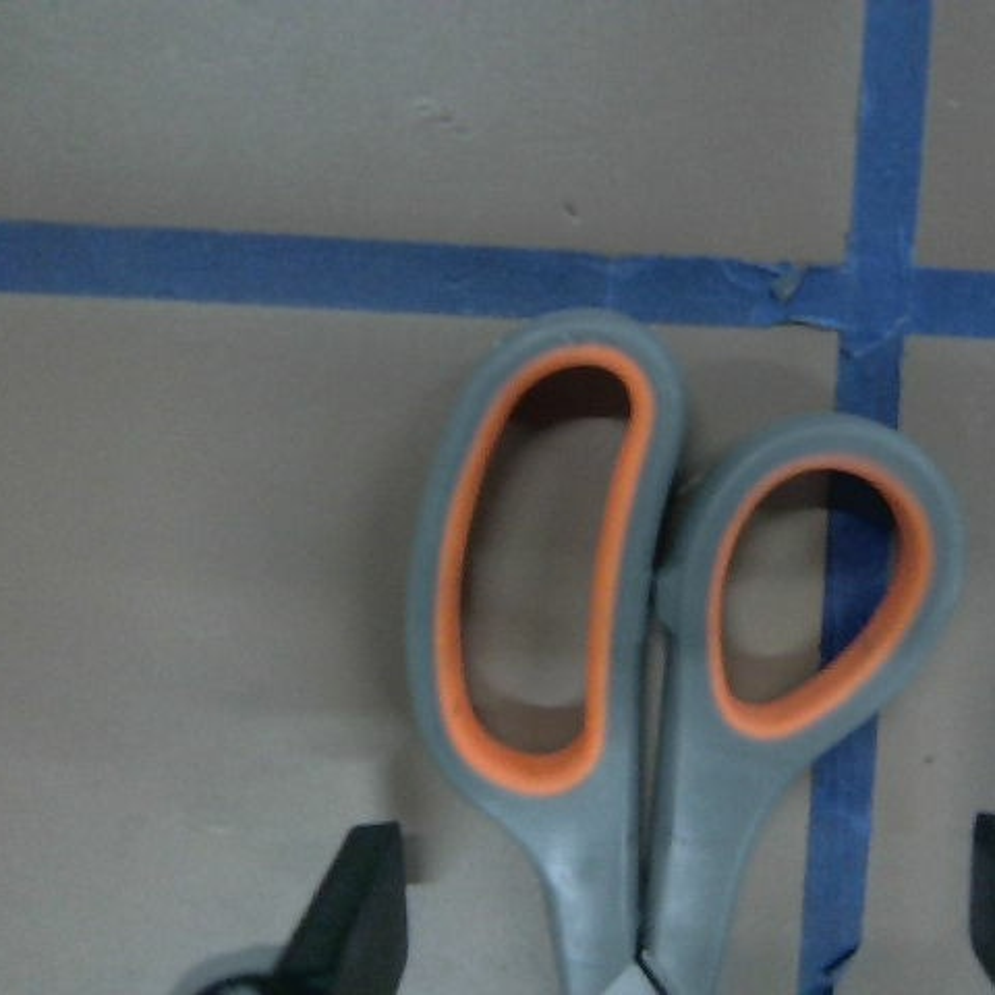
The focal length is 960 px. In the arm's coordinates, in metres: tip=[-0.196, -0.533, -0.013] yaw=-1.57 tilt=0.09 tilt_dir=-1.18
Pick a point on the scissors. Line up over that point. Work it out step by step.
Scissors: at (631, 937)
Where the gripper would land: (680, 844)
Offset right in the image ≈ -0.010 m
Offset up in the image ≈ -0.008 m
Image right, in the arm's axes = (cos(yaw), sin(yaw)) = (cos(-1.57), sin(-1.57)) = (0.001, -1.000)
Image up, in the arm's axes = (-sin(yaw), cos(yaw)) = (1.000, 0.001)
Move = offset right * image right + offset up * image up = -0.010 * (0.001, -1.000) + (-0.008) * (1.000, 0.001) = (-0.008, 0.010) m
New position = tip + move = (-0.196, -0.533) + (-0.008, 0.010) = (-0.204, -0.523) m
Distance to move = sqrt((-0.008)^2 + 0.010^2) = 0.013 m
Lined up before moving (within 0.02 m)? 0.013 < 0.02, so yes
